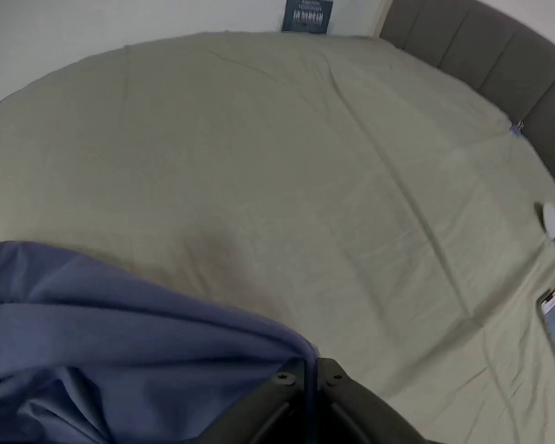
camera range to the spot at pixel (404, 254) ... 22 cm.
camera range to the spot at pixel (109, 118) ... 30 cm.
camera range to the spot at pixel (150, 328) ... 15 cm.
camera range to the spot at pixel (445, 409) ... 14 cm.
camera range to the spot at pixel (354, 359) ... 16 cm.
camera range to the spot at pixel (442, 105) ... 44 cm.
